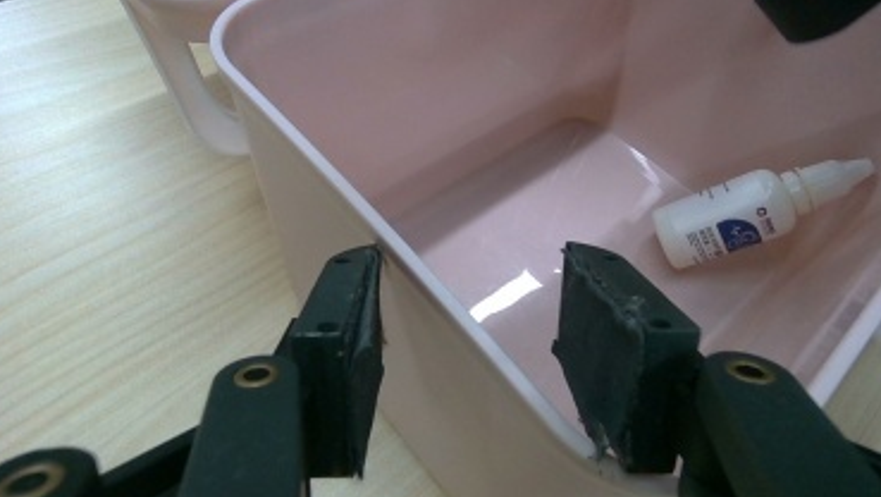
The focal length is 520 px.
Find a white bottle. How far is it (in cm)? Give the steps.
Location: (738, 213)
Endpoints: (756, 173), (778, 238)
Span in pixels = √((778 - 756)² + (238 - 173)²) = 69 px
Real span ≈ 3.0 cm
Depth = focal length × real span / span in pixels = 520 × 3.0 / 69 = 22.6 cm
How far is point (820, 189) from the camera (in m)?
0.215
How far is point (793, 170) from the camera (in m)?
0.222
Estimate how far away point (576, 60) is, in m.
0.280
